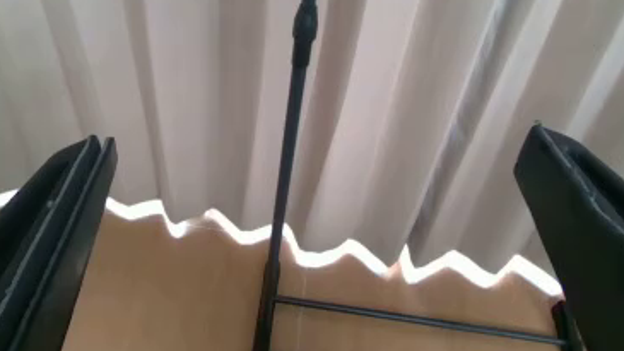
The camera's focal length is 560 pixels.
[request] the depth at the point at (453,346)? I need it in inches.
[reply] 54.5 in
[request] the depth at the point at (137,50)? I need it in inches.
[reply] 44.7 in
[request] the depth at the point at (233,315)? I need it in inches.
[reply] 54.0 in
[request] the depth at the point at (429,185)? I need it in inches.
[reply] 52.1 in
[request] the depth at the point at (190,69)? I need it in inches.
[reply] 45.8 in
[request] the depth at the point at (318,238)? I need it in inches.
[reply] 57.7 in
